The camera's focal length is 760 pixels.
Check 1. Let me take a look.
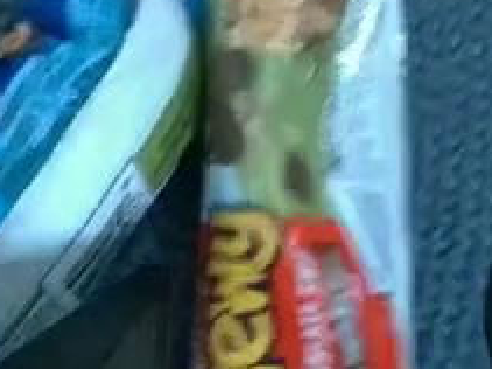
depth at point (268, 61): 102 millimeters
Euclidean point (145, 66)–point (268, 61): 17 millimeters
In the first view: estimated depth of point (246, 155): 101 millimeters
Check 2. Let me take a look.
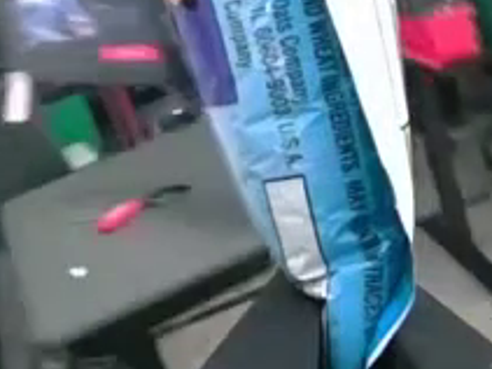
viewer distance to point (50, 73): 1074 millimeters
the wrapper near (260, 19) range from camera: 82 millimeters
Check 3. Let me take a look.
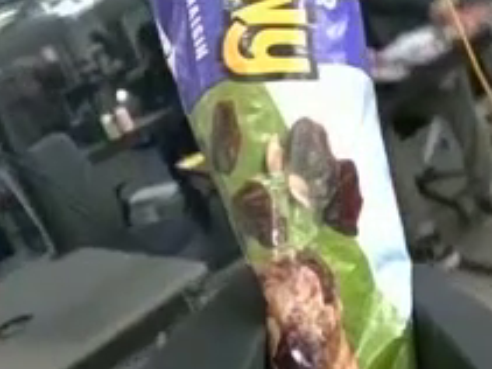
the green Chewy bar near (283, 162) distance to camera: 91 millimeters
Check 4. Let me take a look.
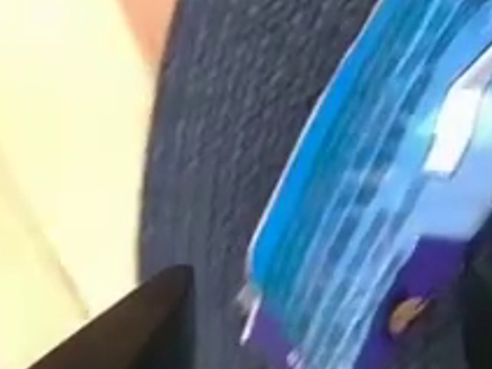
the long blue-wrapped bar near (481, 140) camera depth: 111 millimeters
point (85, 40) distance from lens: 183 millimeters
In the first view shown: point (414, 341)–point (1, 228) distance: 76 millimeters
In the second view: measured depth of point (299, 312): 87 millimeters
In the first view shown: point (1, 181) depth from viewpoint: 90 millimeters
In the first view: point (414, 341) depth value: 133 millimeters
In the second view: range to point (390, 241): 85 millimeters
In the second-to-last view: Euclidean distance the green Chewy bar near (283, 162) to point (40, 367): 980 millimeters
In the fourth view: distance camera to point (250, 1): 152 millimeters
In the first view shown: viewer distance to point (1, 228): 90 millimeters
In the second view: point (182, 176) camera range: 1117 millimeters
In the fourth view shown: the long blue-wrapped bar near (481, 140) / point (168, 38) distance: 80 millimeters
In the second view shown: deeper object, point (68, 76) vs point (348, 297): Point (68, 76)
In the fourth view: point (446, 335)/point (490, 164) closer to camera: Point (490, 164)
